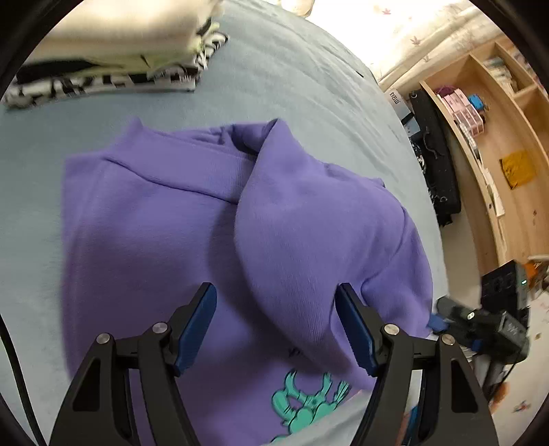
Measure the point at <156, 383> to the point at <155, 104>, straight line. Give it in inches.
10.1
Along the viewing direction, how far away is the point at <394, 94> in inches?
41.0
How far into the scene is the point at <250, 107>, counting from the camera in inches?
10.4
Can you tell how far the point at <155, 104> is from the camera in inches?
7.1
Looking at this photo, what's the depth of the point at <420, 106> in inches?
33.6
